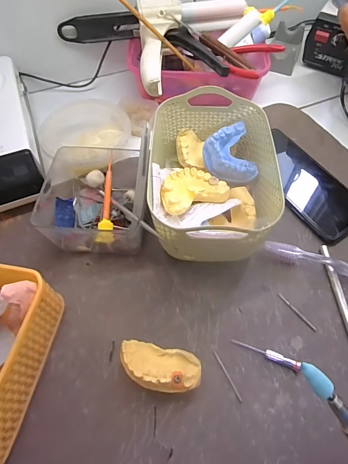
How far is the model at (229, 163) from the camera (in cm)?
34.6
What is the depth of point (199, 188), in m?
0.30
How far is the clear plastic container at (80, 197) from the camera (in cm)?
32.1
